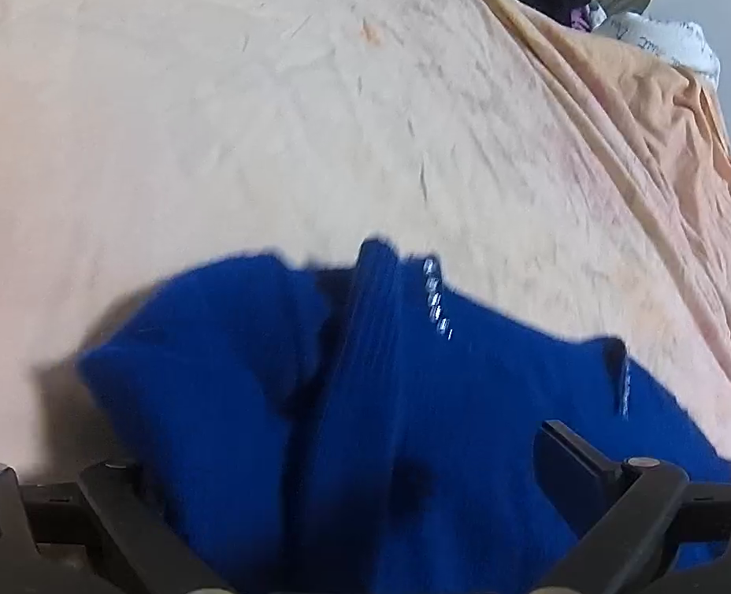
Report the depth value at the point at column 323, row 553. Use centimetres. It's 12.9 centimetres away.
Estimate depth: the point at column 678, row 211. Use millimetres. The depth is 665 millimetres.
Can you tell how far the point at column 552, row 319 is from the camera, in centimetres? Somewhere near 32.4 centimetres.
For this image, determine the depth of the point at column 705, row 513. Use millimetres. The camera is 83 millimetres from the point at column 705, row 513.
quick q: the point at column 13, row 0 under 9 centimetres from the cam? no
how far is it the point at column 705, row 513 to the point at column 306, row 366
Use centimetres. Around 10.6 centimetres.
